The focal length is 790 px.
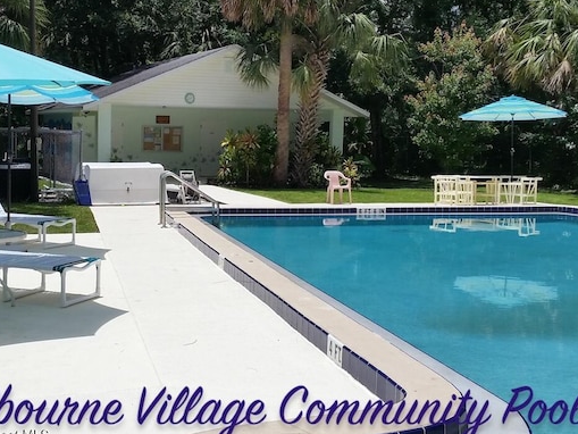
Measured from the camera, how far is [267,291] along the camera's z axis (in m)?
7.59

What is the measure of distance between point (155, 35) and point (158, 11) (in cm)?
105

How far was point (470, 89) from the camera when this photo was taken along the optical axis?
85.5ft

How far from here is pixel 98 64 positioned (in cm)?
3652

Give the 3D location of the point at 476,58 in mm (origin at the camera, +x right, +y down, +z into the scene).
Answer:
(6238, -5278, 26469)

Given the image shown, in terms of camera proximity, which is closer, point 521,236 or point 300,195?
point 521,236

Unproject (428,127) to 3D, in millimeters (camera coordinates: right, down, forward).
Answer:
(4674, -2986, 26540)

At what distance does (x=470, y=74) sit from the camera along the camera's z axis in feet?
86.2

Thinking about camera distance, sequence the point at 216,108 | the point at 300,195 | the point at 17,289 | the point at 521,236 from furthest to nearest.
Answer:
the point at 216,108, the point at 300,195, the point at 521,236, the point at 17,289

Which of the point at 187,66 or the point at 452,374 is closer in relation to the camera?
the point at 452,374

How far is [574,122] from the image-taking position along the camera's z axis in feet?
86.3

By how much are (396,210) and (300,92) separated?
7158 mm

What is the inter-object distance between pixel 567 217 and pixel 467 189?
2.36 metres

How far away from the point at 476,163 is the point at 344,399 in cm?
2530

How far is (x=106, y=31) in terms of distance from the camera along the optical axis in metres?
33.7

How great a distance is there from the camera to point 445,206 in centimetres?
1851

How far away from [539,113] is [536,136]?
8001mm

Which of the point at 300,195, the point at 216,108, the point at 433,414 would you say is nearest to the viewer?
the point at 433,414

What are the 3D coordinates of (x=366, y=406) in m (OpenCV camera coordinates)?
(0.46, 1.13, 4.71)

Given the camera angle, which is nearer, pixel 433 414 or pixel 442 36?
pixel 433 414

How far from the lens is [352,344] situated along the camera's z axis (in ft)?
18.3

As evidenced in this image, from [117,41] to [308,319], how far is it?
30.7 meters

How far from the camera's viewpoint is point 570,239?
15.0 metres
